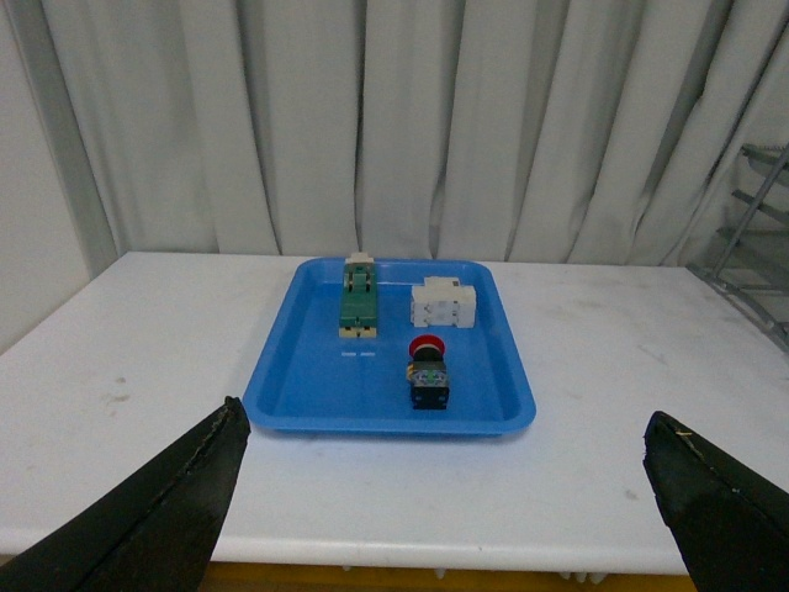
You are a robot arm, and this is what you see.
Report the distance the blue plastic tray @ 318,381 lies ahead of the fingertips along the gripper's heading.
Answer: around 32.8 centimeters
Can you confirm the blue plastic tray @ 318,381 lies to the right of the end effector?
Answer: no
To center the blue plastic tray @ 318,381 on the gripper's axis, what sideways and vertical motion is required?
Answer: left 8.7 centimeters, down 25.9 centimeters
